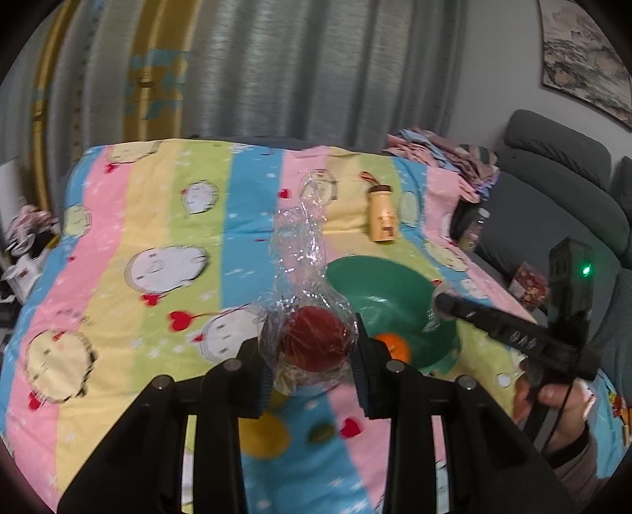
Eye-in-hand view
what is distance of the yellow fruit located at (262, 434) to the camera
(A) 0.849 meters
(B) 0.190 meters
(C) 0.401 meters
(D) 0.090 meters
(B) 0.190 meters

what is distance of the green bowl located at (379, 284) to the camera
(A) 1.711 meters
(B) 0.814 meters
(C) 0.387 meters
(D) 3.598 meters
(C) 0.387 meters

what is distance of the yellow bottle located at (381, 214) to the camera
(A) 0.368 meters
(B) 0.568 meters
(B) 0.568 meters

what is distance of the colourful striped bedspread located at (138, 237) to the camera
(A) 0.115 meters
(B) 0.222 meters
(C) 0.430 meters
(C) 0.430 meters

what is distance of the red fruit located at (314, 340) to the camera
(A) 0.099 meters
(B) 0.047 meters
(C) 0.211 meters
(A) 0.099 meters

what is distance of the small green fruit located at (321, 433) to the camera
(A) 1.717 meters
(B) 0.210 meters
(C) 0.423 meters
(D) 0.852 meters
(B) 0.210 meters

